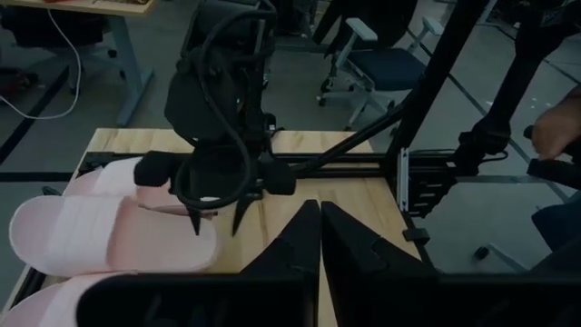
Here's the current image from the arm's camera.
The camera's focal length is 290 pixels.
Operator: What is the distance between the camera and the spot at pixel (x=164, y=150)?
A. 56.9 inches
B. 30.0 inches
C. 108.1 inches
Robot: B.
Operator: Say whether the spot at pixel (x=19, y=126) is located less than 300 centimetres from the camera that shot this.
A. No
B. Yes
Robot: B.
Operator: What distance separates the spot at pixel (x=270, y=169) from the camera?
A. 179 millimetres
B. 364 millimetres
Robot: B.
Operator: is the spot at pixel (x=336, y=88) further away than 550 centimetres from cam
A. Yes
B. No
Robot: B.
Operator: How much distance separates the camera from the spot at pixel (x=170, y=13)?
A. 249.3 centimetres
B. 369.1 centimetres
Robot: B.
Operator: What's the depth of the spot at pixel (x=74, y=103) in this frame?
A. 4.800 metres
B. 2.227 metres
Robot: B.
